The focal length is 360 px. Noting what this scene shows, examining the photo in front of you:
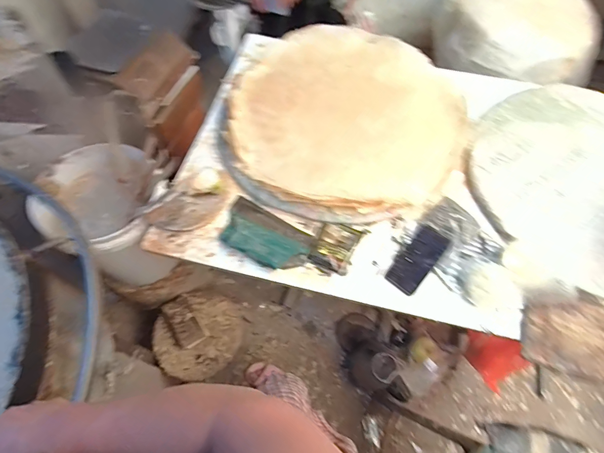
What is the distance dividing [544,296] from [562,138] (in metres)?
0.52

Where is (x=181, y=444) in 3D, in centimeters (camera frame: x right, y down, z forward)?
(-9.8, 17.8, 28.9)

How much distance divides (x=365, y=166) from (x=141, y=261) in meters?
0.69

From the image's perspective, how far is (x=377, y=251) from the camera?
78.6 centimetres

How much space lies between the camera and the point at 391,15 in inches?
78.14

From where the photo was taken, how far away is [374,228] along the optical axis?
32.09 inches

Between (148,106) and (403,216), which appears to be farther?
(148,106)

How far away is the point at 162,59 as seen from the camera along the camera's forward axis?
1297 mm

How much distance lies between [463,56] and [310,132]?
1.05 m

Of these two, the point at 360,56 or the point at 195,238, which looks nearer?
the point at 195,238

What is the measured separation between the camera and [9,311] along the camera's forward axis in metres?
0.52

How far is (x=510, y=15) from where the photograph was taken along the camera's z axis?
1.49 metres

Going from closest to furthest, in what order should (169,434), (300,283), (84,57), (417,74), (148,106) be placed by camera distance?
1. (169,434)
2. (300,283)
3. (417,74)
4. (84,57)
5. (148,106)

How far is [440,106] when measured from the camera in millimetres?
963

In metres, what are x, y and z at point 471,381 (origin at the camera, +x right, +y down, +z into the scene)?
(0.620, 0.568, 1.296)

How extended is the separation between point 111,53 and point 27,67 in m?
0.45

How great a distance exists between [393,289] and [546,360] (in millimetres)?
310

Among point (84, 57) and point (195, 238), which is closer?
point (195, 238)

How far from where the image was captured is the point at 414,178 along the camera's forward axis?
2.829ft

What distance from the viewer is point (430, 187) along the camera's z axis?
853 millimetres

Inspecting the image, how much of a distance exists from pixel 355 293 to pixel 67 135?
2.877ft

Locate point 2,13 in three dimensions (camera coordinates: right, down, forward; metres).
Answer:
(-0.603, -0.429, 0.715)

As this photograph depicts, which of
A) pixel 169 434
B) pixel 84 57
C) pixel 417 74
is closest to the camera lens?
pixel 169 434
